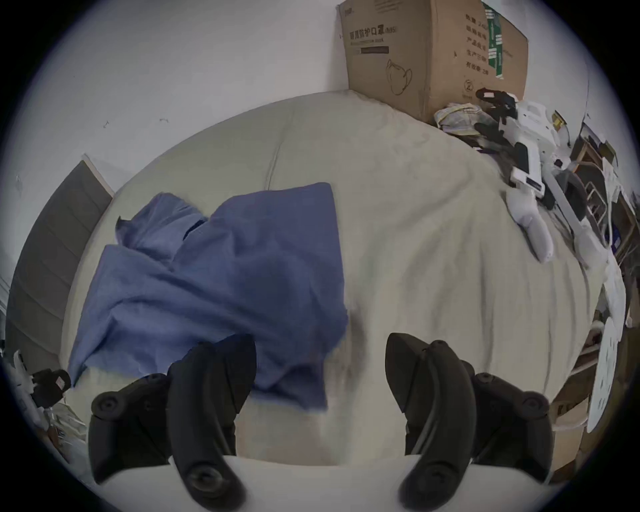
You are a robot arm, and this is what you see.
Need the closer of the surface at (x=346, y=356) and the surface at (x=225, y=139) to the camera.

The surface at (x=346, y=356)

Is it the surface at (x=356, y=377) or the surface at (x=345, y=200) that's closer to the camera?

The surface at (x=356, y=377)

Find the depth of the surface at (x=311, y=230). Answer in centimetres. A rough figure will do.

~20cm

